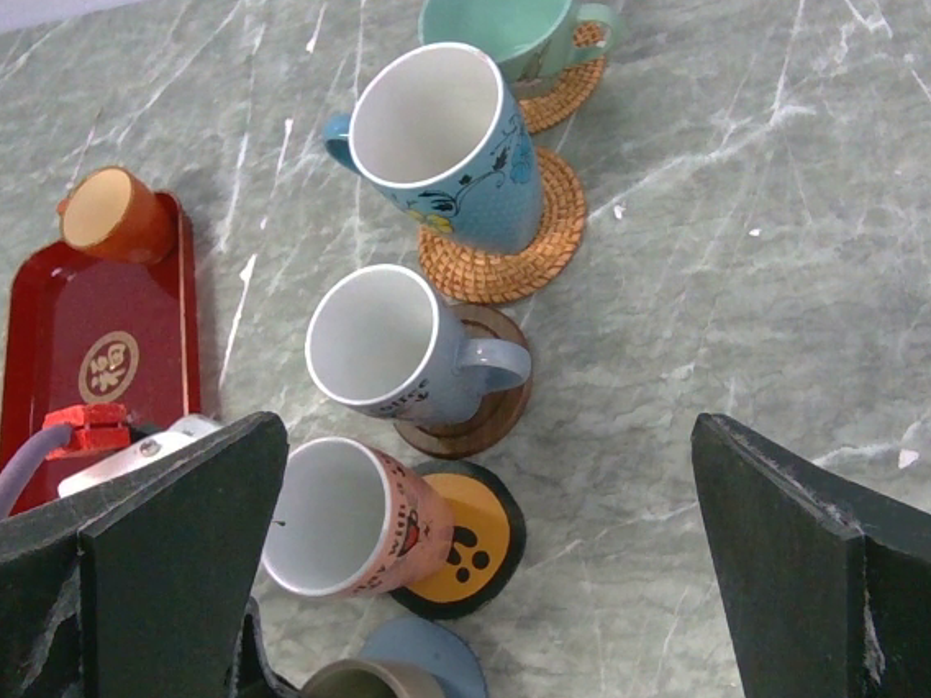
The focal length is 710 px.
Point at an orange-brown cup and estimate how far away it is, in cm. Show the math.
Position in the image: (110, 212)
Endpoints: (59, 215), (174, 215)
Span in pixels = 174 − 59 = 115 px
True span ≈ 7.6 cm
Depth = focal length × true span / span in pixels = 710 × 7.6 / 115 = 46.9 cm
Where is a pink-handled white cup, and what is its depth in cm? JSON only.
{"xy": [335, 526], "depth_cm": 33.7}
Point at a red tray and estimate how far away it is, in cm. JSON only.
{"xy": [102, 302], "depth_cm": 53.7}
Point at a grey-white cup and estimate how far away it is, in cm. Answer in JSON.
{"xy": [381, 343], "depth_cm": 35.6}
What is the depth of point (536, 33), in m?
0.438
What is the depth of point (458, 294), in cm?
42.4
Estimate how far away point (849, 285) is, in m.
0.350
